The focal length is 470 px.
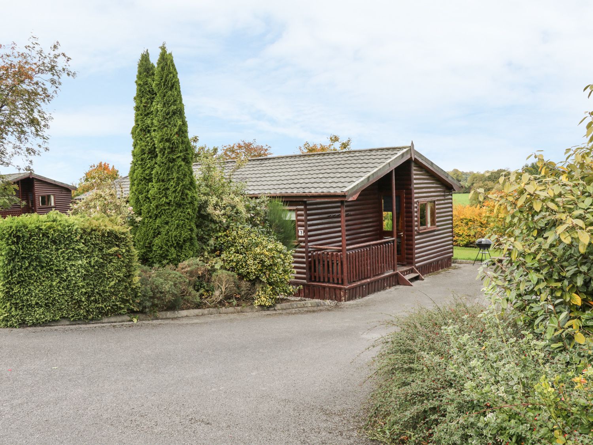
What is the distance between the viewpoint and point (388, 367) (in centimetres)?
492

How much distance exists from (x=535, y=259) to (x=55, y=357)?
6.42 m

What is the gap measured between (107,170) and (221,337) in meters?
48.4

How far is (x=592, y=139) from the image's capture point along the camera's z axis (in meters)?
4.41

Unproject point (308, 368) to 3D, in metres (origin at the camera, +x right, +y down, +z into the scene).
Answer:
(0.17, 2.03, 6.54)

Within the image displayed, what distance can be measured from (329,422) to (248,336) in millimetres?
3580

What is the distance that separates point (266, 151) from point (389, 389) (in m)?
40.1

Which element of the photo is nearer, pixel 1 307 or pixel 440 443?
pixel 440 443

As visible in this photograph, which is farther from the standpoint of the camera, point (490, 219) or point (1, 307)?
point (490, 219)

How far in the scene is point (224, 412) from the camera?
507 centimetres

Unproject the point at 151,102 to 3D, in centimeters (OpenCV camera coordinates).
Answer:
(-376, -311, 1221)

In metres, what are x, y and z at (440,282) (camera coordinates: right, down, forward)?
(4.79, 1.99, 15.61)

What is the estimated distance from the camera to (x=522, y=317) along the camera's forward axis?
14.8ft

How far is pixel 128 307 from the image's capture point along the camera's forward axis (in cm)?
898

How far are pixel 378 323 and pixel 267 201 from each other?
4889 mm

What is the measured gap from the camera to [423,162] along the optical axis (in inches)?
647

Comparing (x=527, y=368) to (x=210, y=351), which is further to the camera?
(x=210, y=351)

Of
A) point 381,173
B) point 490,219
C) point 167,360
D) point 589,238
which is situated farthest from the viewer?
point 490,219

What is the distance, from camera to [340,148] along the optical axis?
3644 cm

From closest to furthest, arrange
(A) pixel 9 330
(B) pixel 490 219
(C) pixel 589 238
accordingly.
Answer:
(C) pixel 589 238 < (A) pixel 9 330 < (B) pixel 490 219

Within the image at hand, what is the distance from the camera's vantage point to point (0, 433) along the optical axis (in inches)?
183

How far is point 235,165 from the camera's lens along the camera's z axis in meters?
14.5

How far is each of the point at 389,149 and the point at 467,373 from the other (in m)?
12.0
